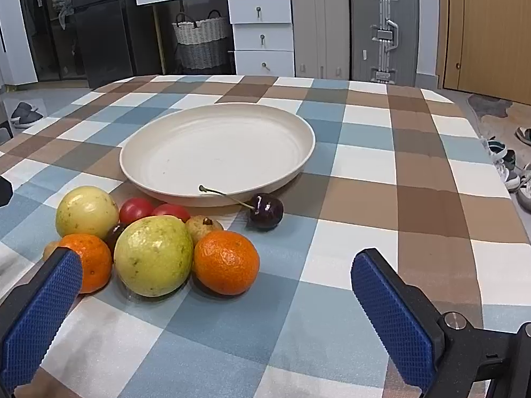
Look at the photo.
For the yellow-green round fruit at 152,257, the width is 4.8 centimetres.
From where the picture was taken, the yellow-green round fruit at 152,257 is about 18.2 centimetres away.
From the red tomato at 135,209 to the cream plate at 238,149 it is 14.9 centimetres.
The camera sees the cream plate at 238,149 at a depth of 35.5 centimetres.
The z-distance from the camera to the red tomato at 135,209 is 24.3 centimetres.
